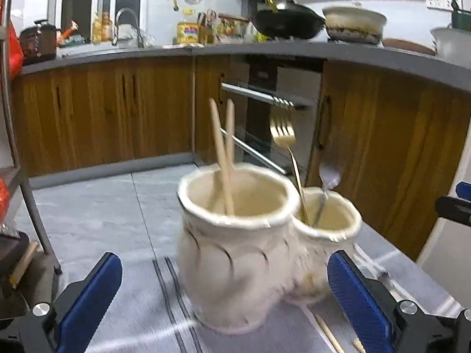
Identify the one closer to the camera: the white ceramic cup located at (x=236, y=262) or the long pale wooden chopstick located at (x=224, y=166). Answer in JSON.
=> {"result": "white ceramic cup"}
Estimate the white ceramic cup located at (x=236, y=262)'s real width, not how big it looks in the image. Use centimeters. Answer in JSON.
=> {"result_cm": 8.1}
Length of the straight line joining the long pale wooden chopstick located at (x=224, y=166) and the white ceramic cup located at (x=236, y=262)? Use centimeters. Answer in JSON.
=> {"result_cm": 7.9}
